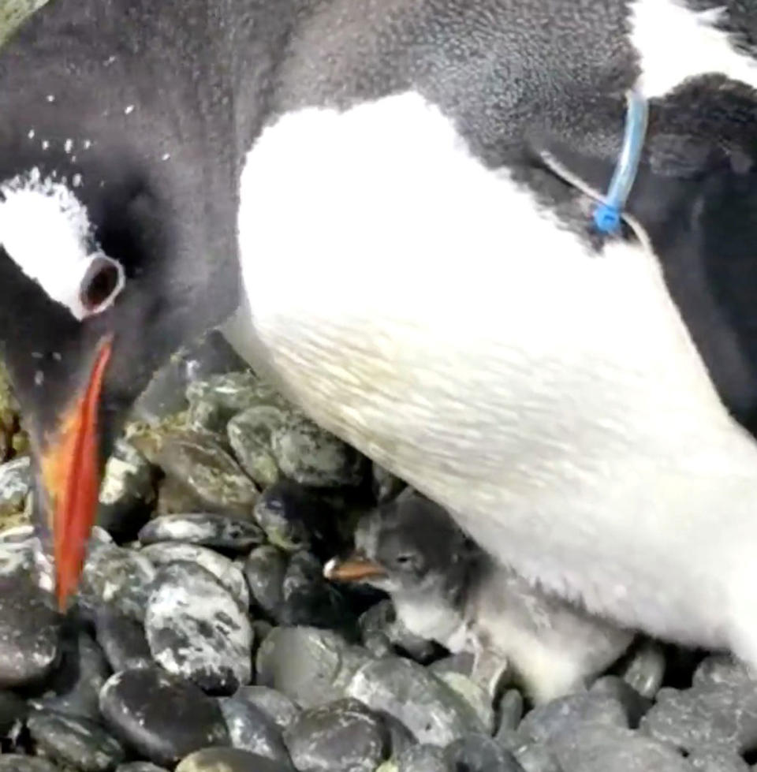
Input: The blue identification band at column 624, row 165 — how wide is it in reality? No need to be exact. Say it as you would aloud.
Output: Six millimetres
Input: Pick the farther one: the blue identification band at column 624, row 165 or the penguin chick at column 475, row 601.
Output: The penguin chick
